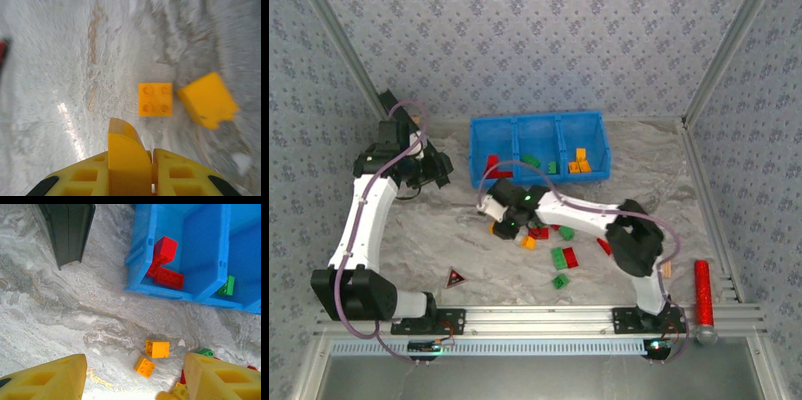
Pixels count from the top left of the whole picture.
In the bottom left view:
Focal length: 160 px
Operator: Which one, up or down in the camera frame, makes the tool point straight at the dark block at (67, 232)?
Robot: up
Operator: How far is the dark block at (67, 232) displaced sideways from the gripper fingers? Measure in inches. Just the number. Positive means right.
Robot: -2.9
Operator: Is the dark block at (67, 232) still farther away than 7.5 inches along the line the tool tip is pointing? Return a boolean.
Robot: False
